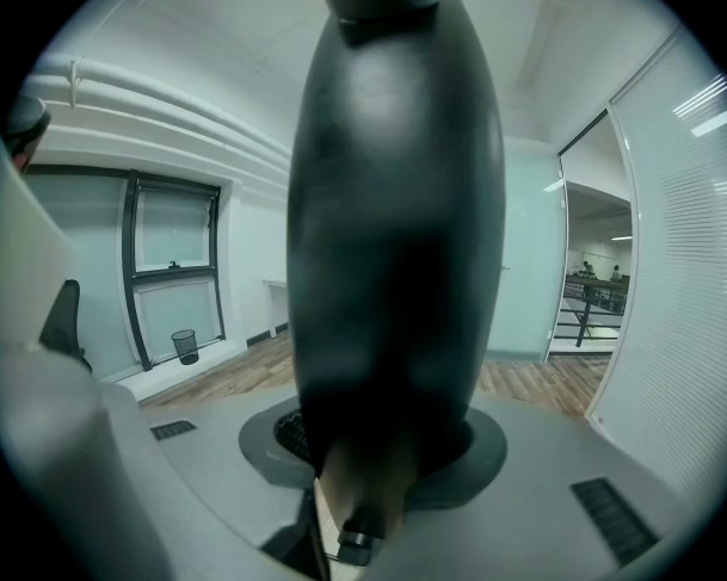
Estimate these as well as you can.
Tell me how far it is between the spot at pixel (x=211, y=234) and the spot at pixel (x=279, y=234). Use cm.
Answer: 81.7 centimeters
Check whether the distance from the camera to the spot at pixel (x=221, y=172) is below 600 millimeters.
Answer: No
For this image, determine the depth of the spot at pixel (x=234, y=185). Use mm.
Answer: 1440 millimeters
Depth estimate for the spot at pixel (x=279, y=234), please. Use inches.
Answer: 85.1 inches
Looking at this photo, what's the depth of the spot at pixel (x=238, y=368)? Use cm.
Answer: 149.3 centimeters
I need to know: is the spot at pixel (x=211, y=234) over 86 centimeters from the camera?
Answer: Yes
